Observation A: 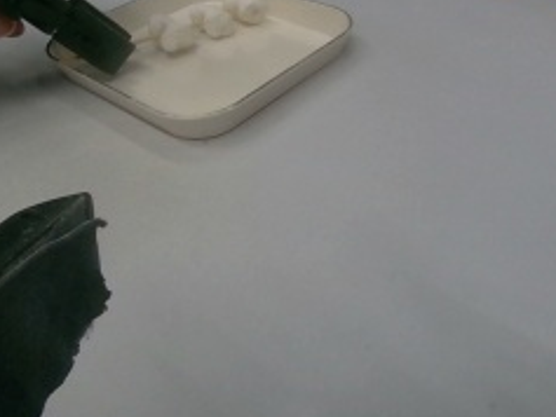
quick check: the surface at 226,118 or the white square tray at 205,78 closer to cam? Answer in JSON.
{"estimate": "surface at 226,118"}
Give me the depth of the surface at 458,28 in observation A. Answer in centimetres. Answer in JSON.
{"estimate_cm": 33.7}
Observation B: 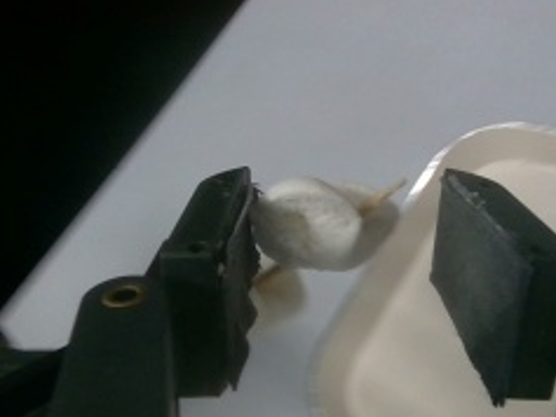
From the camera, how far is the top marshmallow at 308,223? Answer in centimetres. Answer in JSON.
{"estimate_cm": 11.1}
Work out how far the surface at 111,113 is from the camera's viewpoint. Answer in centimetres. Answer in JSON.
{"estimate_cm": 76.2}
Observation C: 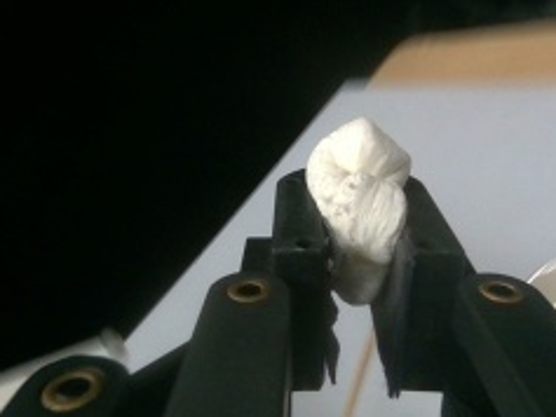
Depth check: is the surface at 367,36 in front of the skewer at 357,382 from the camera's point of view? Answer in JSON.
{"estimate": false}
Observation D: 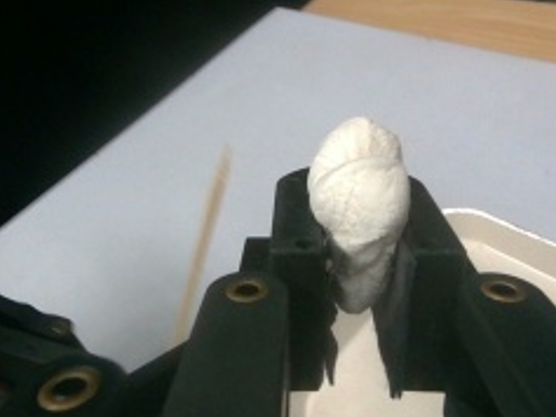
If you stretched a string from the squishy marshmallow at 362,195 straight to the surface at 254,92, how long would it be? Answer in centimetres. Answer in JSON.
{"estimate_cm": 39.1}
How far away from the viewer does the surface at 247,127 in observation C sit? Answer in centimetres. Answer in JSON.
{"estimate_cm": 103.9}
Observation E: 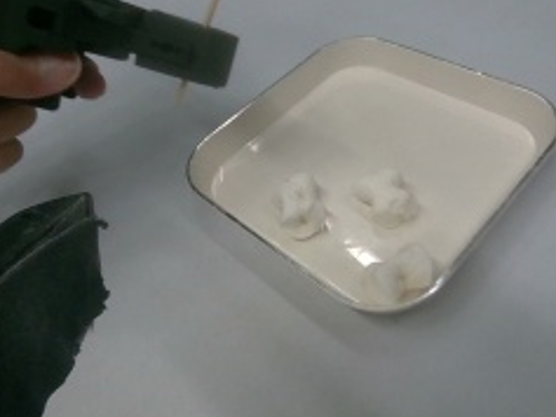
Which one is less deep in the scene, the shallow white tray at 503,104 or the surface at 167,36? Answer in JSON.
{"estimate": "surface at 167,36"}
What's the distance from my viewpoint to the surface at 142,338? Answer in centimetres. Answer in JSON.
{"estimate_cm": 23.6}
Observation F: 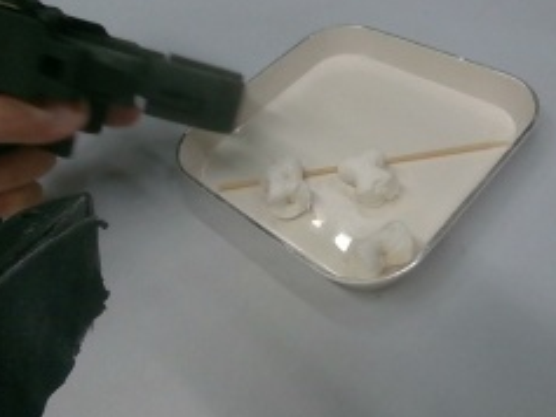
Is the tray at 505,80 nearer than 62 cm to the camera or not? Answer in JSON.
{"estimate": true}
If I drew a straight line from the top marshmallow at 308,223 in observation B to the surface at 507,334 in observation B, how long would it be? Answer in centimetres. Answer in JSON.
{"estimate_cm": 4.7}
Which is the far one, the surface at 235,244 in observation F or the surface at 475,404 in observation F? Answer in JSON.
{"estimate": "surface at 235,244 in observation F"}
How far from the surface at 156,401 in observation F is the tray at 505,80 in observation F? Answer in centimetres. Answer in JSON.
{"estimate_cm": 22.9}
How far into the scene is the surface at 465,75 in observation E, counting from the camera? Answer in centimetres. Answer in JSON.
{"estimate_cm": 27.3}
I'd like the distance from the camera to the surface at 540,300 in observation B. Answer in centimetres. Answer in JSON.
{"estimate_cm": 7.1}
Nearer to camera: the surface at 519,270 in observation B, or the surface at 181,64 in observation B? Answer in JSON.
{"estimate": "surface at 519,270 in observation B"}
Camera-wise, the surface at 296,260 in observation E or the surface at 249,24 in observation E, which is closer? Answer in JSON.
{"estimate": "surface at 296,260 in observation E"}
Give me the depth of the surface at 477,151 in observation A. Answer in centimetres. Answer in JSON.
{"estimate_cm": 24.6}
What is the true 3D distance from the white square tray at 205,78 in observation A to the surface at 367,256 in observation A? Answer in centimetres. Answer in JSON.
{"estimate_cm": 16.0}
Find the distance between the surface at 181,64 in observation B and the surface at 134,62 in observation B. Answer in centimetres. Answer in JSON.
{"estimate_cm": 6.9}
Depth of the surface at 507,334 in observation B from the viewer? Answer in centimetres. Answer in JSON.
{"estimate_cm": 7.7}
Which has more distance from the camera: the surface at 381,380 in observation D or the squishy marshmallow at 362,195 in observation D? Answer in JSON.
{"estimate": "surface at 381,380 in observation D"}
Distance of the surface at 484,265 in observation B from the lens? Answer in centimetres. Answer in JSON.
{"estimate_cm": 8.4}
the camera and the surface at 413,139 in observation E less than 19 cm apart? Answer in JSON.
{"estimate": false}
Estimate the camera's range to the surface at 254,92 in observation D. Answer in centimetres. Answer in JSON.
{"estimate_cm": 45.6}
